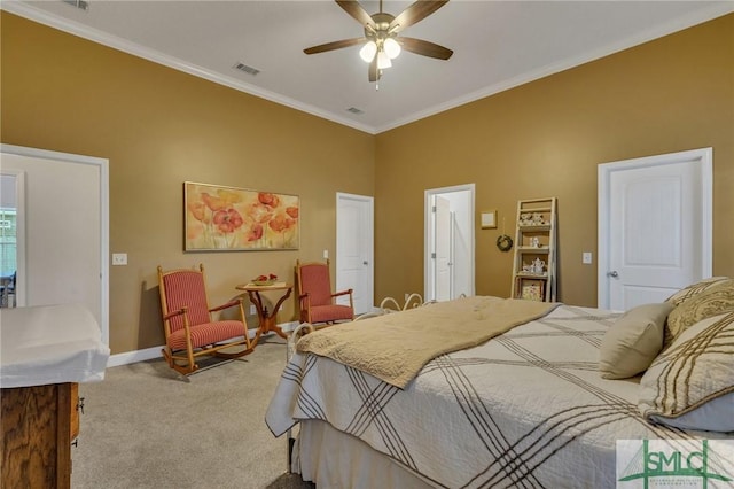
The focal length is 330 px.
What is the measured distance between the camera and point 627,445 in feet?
2.68

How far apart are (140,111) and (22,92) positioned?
87 centimetres

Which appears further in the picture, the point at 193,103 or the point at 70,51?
the point at 193,103

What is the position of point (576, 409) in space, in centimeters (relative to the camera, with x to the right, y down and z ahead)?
(60, 47, 96)

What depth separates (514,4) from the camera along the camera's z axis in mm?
2824

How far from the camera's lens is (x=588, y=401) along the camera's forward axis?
0.99m

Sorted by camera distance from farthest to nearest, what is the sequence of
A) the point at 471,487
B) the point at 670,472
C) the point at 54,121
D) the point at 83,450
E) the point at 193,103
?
the point at 193,103 > the point at 54,121 > the point at 83,450 > the point at 471,487 > the point at 670,472

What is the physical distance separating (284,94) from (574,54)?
11.5 feet

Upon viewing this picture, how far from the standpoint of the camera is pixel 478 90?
4.45 m

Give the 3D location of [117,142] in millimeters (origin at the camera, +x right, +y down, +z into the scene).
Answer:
(-2531, -1030, 3395)

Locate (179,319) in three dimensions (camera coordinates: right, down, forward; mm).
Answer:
(-1923, 770, 3432)

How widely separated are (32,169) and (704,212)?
598 cm

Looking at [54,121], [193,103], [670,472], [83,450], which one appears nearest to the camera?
[670,472]

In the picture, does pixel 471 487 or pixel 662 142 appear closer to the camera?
pixel 471 487

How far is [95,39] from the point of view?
3.25m

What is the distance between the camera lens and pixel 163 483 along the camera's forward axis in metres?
1.74

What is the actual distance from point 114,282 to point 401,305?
3.86 metres

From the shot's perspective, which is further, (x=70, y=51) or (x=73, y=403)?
(x=70, y=51)

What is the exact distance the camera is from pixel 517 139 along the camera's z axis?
13.8 feet

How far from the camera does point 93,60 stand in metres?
3.25

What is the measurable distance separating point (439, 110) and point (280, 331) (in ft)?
12.5

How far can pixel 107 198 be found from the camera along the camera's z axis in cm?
331

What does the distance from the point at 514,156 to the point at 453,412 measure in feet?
12.7
